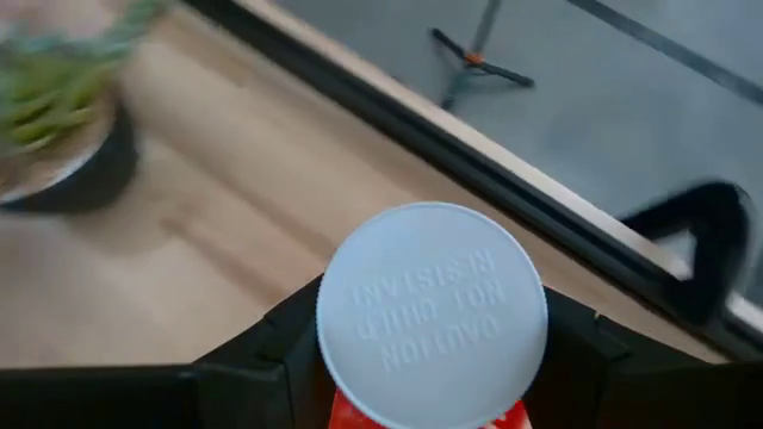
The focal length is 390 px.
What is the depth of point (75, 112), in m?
0.191
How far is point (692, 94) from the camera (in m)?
1.340
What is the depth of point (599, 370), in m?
0.060
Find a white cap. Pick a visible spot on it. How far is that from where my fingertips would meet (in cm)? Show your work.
Where the fingertips would meet: at (426, 279), depth ≈ 10.9 cm
White cap: at (432, 312), depth ≈ 7.3 cm
Ahead = object depth - fingertip depth = 7.3 - 10.9 = -3.6 cm
Right of the fingertips ≈ -0.3 cm
Down from the fingertips ≈ 0.0 cm
Total distance = √(ahead² + right² + down²) = √((-3.6)² + (-0.3)² + 0.0²) = 3.6 cm
